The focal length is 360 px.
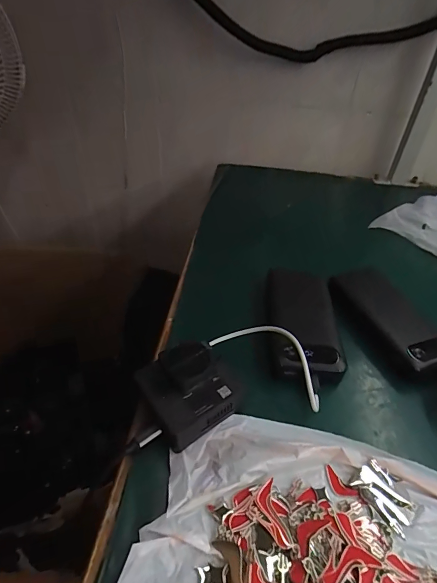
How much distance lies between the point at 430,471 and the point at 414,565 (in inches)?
2.87

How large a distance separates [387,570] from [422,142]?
69.2 cm

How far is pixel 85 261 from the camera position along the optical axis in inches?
34.16

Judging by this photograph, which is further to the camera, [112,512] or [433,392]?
[433,392]

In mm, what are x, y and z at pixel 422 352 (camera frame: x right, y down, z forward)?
(205, 61, 366)

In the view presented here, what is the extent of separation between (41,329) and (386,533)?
0.90 metres

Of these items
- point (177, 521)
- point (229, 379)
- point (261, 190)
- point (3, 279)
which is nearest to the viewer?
point (177, 521)

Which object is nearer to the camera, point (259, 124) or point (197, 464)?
point (197, 464)

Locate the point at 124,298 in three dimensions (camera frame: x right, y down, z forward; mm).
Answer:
(-244, 18, 942)

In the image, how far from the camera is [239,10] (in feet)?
2.39

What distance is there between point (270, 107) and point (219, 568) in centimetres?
86.0

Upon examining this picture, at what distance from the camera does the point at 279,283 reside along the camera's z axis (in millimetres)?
446

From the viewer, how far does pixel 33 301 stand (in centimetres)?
91.4

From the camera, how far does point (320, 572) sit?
239 mm

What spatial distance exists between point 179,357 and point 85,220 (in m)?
0.85

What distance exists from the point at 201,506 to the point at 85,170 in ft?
2.72

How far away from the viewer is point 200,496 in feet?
0.86

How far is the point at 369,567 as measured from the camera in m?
0.24

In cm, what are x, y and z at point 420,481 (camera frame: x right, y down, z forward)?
(16.2, 15.3, 29.3)

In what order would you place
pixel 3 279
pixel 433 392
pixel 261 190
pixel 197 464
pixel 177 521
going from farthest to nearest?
1. pixel 3 279
2. pixel 261 190
3. pixel 433 392
4. pixel 197 464
5. pixel 177 521

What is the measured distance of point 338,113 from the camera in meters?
0.81

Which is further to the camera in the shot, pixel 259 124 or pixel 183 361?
pixel 259 124

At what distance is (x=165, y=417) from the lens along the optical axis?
0.964ft
